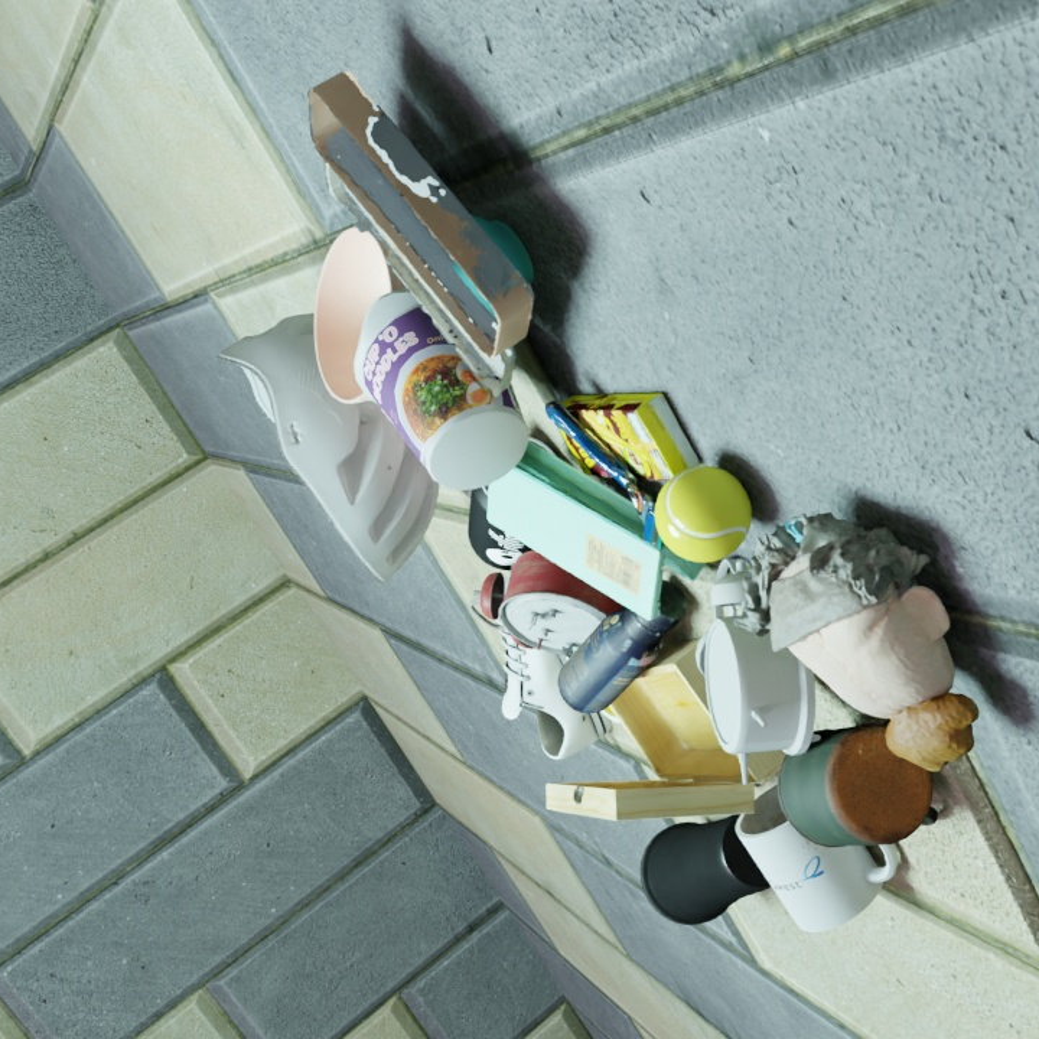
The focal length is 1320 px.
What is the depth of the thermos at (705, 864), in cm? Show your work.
Opposite edges: (645, 893), (745, 848)
Real span parallel to the image plane ≈ 11.0 cm
Span in the image = √((745 - 645)² + (893 - 848)²) = 110 px
Depth = focal length · real span / span in the image = 1320 · 11.0 / 110 = 132.0 cm
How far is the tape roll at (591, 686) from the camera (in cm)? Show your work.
Opposite edges: (559, 688), (612, 699)
Real span parallel to the image plane ≈ 5.7 cm
Span in the image = √((612 - 559)² + (699 - 688)²) = 54 px
Depth = focal length · real span / span in the image = 1320 · 5.7 / 54 = 139.3 cm
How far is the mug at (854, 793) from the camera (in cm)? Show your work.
Opposite edges: (776, 790), (933, 790)
Real span parallel to the image plane ≈ 11.1 cm
Span in the image = 933 - 776 = 157 px
Depth = focal length · real span / span in the image = 1320 · 11.1 / 157 = 93.3 cm
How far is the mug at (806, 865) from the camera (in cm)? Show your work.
Opposite edges: (737, 820), (881, 891)
Real span parallel to the image plane ≈ 13.1 cm
Span in the image = √((881 - 737)² + (891 - 820)²) = 161 px
Depth = focal length · real span / span in the image = 1320 · 13.1 / 161 = 107.4 cm
